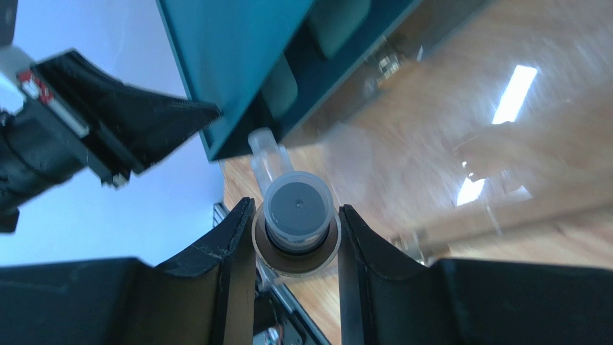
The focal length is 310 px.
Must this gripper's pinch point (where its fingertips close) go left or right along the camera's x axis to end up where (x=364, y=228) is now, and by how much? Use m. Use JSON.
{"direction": "right", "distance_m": 0.021}

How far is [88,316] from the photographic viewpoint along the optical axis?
0.103 ft

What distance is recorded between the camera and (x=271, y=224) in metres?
0.098

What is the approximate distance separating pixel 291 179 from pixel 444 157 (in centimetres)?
23.3

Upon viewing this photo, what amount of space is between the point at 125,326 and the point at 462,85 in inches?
11.42

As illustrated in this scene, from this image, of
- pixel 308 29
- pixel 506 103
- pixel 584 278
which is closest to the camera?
pixel 584 278

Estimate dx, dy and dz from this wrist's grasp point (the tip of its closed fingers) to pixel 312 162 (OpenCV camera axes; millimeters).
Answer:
(15, -30, 301)

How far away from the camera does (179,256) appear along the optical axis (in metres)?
0.081

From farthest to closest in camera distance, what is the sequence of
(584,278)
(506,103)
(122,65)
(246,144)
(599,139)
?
(122,65)
(246,144)
(506,103)
(599,139)
(584,278)

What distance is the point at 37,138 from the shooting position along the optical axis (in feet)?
0.727

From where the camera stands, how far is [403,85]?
30.7cm

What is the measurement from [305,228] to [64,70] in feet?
0.739

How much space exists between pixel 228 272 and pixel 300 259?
4.8cm

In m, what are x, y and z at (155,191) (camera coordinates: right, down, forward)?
(-0.326, 0.044, 0.683)

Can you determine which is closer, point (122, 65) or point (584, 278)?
point (584, 278)

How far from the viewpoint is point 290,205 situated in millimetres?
98

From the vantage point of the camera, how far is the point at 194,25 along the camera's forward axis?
0.990ft

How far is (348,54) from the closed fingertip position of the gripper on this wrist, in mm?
152

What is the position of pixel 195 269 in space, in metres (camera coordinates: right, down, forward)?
(-0.024, 0.022, 0.068)

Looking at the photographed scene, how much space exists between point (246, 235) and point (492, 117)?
234mm

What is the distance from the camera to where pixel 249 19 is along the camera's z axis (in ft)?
0.715

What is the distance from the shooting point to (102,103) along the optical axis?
231 millimetres

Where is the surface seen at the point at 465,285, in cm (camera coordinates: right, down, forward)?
(1.9, 1.3, 3.5)

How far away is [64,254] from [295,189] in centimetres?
74.3

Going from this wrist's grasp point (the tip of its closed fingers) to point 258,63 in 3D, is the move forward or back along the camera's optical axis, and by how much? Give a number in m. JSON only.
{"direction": "forward", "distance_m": 0.068}

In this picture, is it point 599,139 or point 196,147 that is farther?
point 196,147

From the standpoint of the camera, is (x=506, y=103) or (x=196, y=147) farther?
(x=196, y=147)
